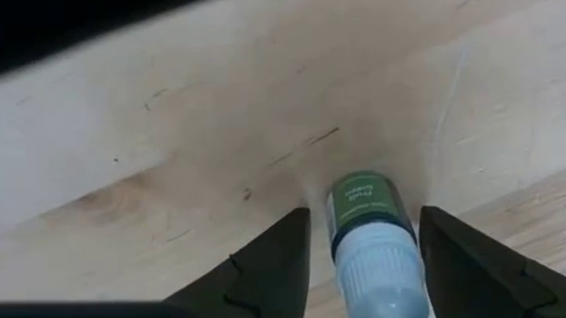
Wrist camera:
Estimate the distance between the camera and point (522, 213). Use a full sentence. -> The camera sees point (522, 213) at a depth of 110 mm.
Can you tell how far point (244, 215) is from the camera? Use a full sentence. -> Relative to the camera, point (244, 215) sits at a depth of 116 mm.
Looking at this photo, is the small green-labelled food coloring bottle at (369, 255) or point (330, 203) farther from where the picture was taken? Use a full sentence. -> Of the small green-labelled food coloring bottle at (369, 255) and point (330, 203), the one sitting further away is point (330, 203).
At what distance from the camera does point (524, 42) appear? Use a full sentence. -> The distance between the lens and point (524, 42) is 90 mm.
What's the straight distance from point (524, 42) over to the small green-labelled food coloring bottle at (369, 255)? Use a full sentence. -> Taking depth into account, point (524, 42) and the small green-labelled food coloring bottle at (369, 255) are 63 mm apart.
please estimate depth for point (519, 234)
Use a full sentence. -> The distance between the camera and point (519, 234) comes out to 113 mm.
